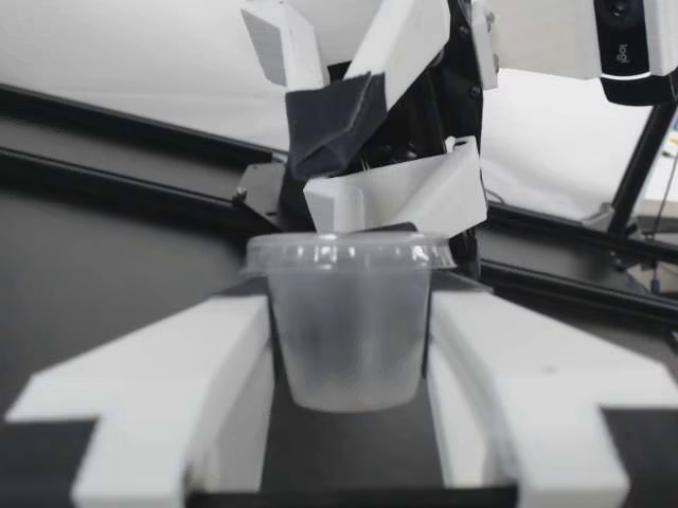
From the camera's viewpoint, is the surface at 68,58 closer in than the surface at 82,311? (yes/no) No.
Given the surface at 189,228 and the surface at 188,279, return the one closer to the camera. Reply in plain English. The surface at 188,279 sits closer.
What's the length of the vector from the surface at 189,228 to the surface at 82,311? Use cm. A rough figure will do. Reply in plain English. Just about 15 cm.
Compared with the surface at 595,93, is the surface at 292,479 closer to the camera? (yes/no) Yes.
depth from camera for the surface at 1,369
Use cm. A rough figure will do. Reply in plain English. About 36 cm.
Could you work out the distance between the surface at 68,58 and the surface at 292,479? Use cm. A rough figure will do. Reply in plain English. Just about 65 cm.
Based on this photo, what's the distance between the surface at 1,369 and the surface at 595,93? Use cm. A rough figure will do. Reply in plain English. About 67 cm.
